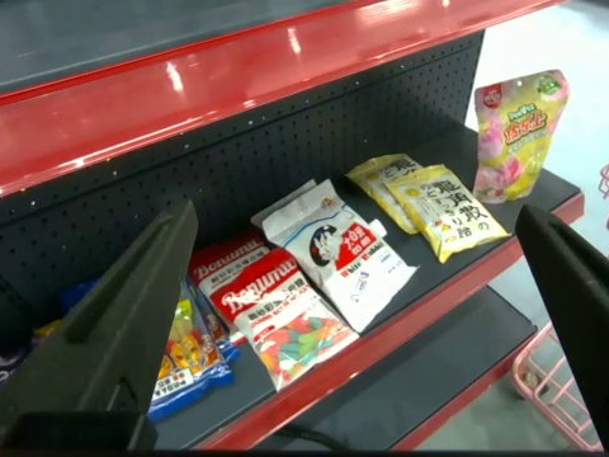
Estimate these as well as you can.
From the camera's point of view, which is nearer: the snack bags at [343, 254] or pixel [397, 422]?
The snack bags at [343, 254], it seems.
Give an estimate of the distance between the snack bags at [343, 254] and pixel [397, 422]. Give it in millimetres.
It comes to 456 millimetres.
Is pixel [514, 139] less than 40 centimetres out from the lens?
No
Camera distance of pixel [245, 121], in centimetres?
The depth is 63.0 centimetres.
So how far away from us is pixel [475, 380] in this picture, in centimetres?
Maybe 88.7 centimetres.
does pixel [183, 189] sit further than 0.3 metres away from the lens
Yes
